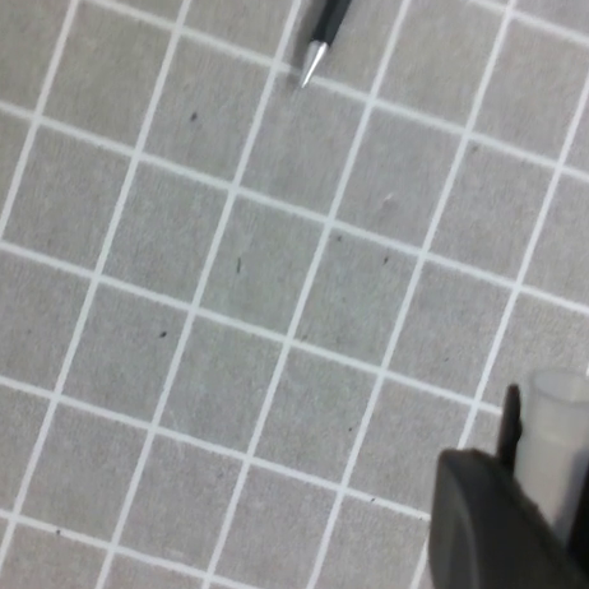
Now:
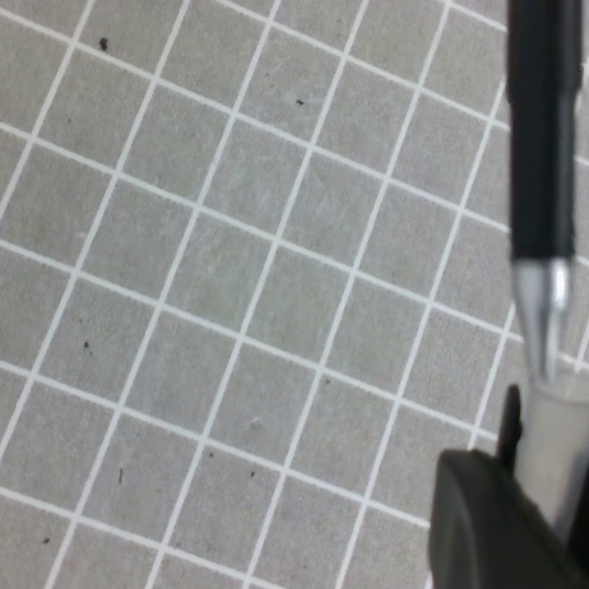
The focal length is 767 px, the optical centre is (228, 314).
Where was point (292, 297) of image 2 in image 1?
[430, 52]
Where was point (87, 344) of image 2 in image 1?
[193, 119]
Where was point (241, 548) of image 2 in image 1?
[376, 340]
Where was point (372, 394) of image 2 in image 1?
[527, 164]
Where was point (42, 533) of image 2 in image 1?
[159, 326]
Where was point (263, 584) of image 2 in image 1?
[401, 377]
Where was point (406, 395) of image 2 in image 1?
[567, 164]
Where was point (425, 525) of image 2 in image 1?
[588, 312]
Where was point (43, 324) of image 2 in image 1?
[143, 97]
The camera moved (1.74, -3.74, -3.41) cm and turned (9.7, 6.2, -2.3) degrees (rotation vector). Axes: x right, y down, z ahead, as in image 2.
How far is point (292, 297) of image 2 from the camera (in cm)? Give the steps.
In image 1: (430, 52)
Lens distortion: small
Without the rotation = (430, 52) rotated by (-9.7, -6.2, 2.3) degrees = (344, 201)
Shift in y = 201 - 297 = -96 px
Pixels from centre = 201 - 314 = -113 px
Depth = (focal length · move down - pixels from centre · move ahead) / shift = (767 · (-3.74) - (-113) · (-3.41)) / (-96) = (-2868.58 - 385.33) / (-96) = -3253.91 / (-96) = 33.9 cm
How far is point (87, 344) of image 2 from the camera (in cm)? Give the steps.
In image 1: (193, 119)
Lens distortion: small
Without the rotation = (193, 119) rotated by (-9.7, -6.2, 2.3) degrees = (116, 249)
Shift in y = 249 - 344 = -95 px
Pixels from centre = 249 - 314 = -65 px
Depth = (focal length · move down - pixels from centre · move ahead) / shift = (767 · (-3.74) - (-65) · (-3.41)) / (-95) = (-2868.58 - 221.65) / (-95) = -3090.23 / (-95) = 32.5 cm
